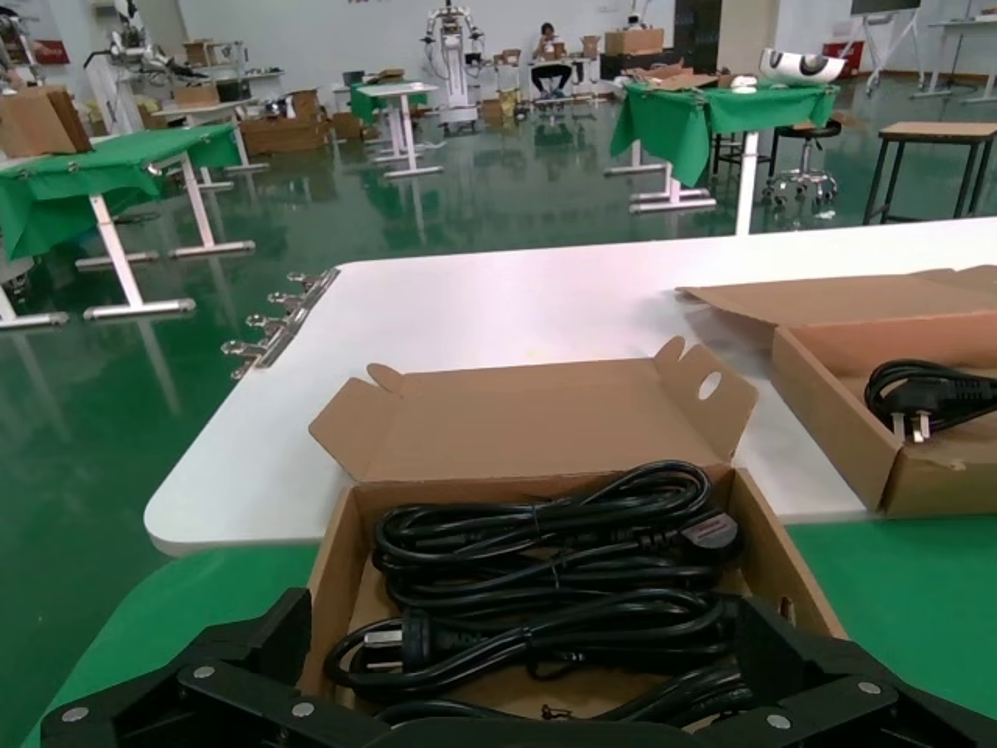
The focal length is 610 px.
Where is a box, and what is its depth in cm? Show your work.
Location: (642, 39)
Edges: (605, 41), (664, 41)
Apparent size = 664 − 605 = 59 px
Physical size ≈ 41.3 cm
Depth = focal length × physical size ÷ apparent size = 610 × 41.3 ÷ 59 = 427.0 cm
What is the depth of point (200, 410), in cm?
205.4
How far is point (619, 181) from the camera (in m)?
4.17
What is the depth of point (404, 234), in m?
3.54
